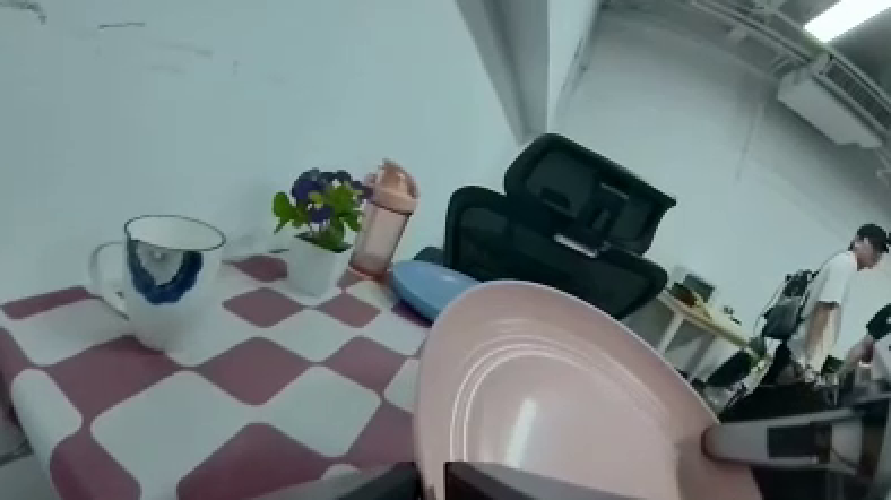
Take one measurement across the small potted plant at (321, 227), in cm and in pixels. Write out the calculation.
Physical size ≈ 15.2 cm
Opposite edges: (321, 173), (321, 295)
Size in the image = 295 - 173 = 122 px
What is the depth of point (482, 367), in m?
0.167
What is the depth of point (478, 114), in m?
1.186
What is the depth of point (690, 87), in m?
2.302
